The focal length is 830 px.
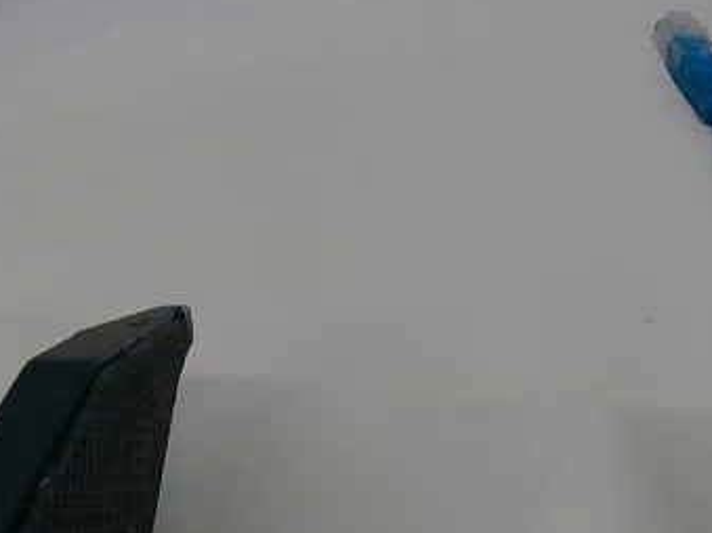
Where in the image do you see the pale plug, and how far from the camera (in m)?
(681, 30), 0.222 m

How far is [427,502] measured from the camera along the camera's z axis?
0.12m

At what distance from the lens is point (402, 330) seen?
135mm

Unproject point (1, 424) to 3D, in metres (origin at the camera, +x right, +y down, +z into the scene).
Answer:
(-0.029, 0.013, 0.068)

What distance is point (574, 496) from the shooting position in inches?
4.67

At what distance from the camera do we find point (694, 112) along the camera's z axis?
20.2cm

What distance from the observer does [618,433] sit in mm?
126

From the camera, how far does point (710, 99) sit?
194 mm

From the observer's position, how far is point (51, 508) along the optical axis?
0.06 meters

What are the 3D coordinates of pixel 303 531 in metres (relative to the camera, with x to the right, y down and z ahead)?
(-0.007, 0.034, 0.108)

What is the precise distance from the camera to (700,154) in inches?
7.44
